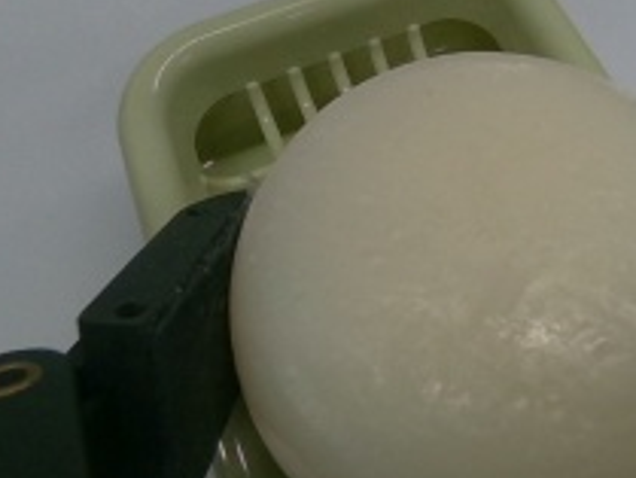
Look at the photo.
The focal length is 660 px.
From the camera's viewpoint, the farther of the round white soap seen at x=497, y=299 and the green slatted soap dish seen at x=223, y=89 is the green slatted soap dish.
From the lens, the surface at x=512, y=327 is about 6 cm away.
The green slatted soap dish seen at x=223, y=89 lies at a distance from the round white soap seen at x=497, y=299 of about 8 cm.
